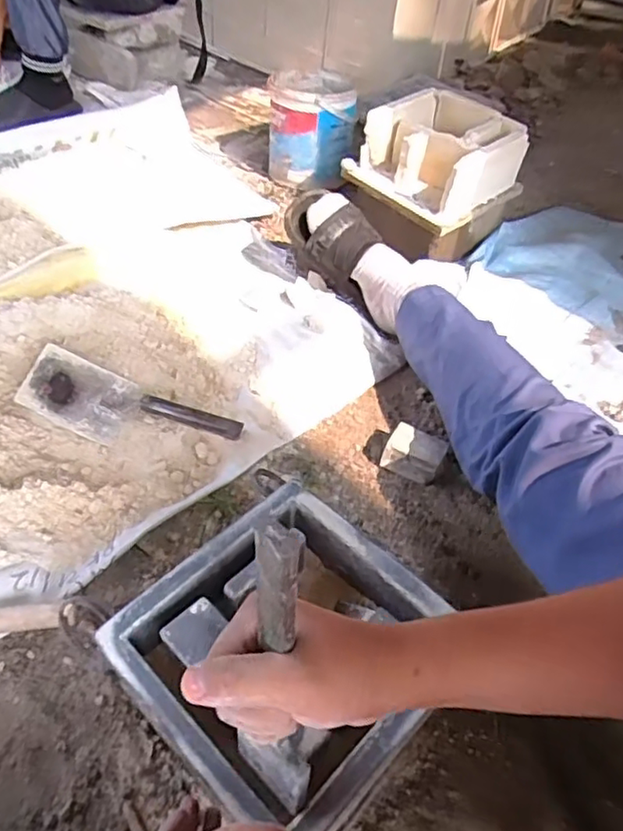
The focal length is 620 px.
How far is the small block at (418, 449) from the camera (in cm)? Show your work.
Edges: (386, 442), (442, 468)
Real span: about 8.3 cm
Apparent span = sqrt((442 - 386)^2 + (468 - 442)^2) = 62 px
Depth = focal length * real span / apparent span = 620 * 8.3 / 62 = 83.0 cm
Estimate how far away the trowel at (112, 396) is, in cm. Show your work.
Edges: (37, 357), (237, 440)
Real span: about 28.6 cm
Apparent span = sqrt((237 - 37)^2 + (440 - 357)^2) = 217 px
Depth = focal length * real span / apparent span = 620 * 28.6 / 217 = 81.7 cm
